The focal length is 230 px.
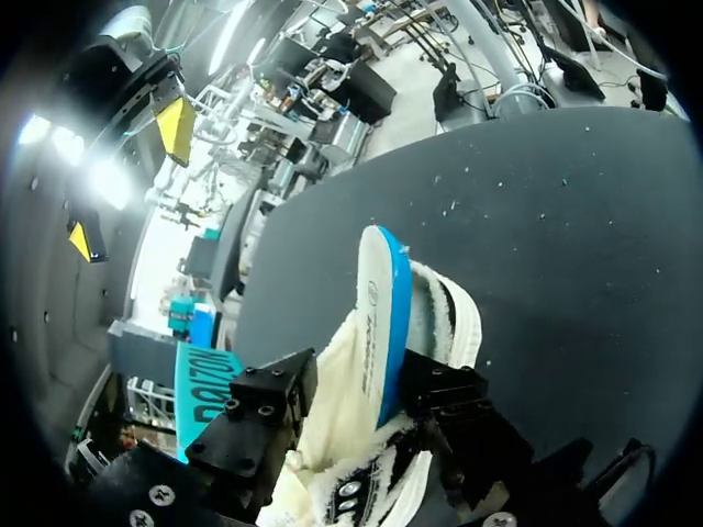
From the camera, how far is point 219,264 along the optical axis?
133.1 cm

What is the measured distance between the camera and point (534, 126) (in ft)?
0.416

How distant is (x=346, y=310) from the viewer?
238 millimetres

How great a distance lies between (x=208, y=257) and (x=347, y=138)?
5.257 ft

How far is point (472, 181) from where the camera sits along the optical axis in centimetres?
16.8

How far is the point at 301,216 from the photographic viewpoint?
41.1 cm

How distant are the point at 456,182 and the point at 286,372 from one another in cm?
19.0

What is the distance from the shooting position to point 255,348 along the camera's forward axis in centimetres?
40.4

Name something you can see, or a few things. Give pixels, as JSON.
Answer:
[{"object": "insole", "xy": [379, 320]}]

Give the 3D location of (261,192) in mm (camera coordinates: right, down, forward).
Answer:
(-515, -414, 1116)

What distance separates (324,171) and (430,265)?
210.7cm

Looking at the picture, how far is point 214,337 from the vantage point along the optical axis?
105.7 cm

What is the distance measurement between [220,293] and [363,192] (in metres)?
1.054

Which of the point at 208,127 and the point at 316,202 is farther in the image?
the point at 208,127

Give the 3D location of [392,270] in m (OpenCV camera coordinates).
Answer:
(0.013, 0.000, 0.090)

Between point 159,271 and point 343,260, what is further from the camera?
point 159,271

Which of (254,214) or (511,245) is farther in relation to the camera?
(254,214)

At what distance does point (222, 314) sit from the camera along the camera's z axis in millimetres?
1075
